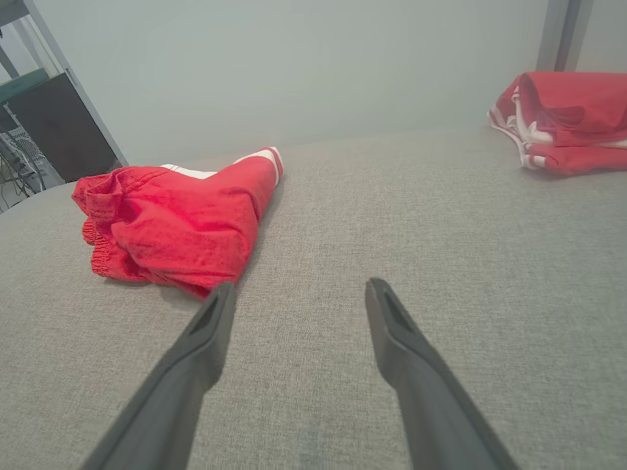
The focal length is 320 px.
Input: Give the depth of pixel (196, 143) relative to the camera.
Options: 803mm | 202mm | 403mm | 1600mm
Output: 803mm
Input: If I'm looking through this camera, how far away is pixel (507, 433)?
Options: 805mm | 136mm | 445mm | 246mm
Output: 136mm
Input: What's the distance from my viewpoint to pixel (110, 117)?
Options: 796mm | 1228mm
Output: 796mm
Input: Need to know if pixel (292, 407) is further from the camera than pixel (424, 241).
Options: No | Yes
Output: No
Input: Compare the depth of pixel (168, 150) and pixel (549, 54); which is closer to the camera?
Options: pixel (549, 54) | pixel (168, 150)
Output: pixel (549, 54)
Input: How far apart, point to point, are pixel (168, 150) and pixel (507, 433)?
Options: 890mm | 532mm
Output: 890mm
Input: Based on this photo, what's the distance between pixel (196, 143) and pixel (424, 241)?
Options: 1621mm | 718mm | 1079mm
Output: 718mm
